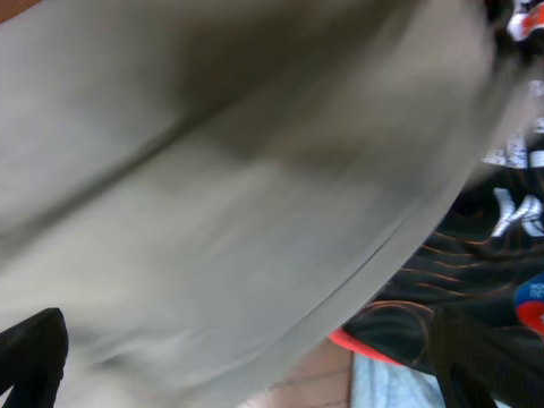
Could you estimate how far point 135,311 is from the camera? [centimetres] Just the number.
21.7
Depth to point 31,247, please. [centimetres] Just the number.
20.7
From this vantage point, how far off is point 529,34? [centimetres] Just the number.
22.7
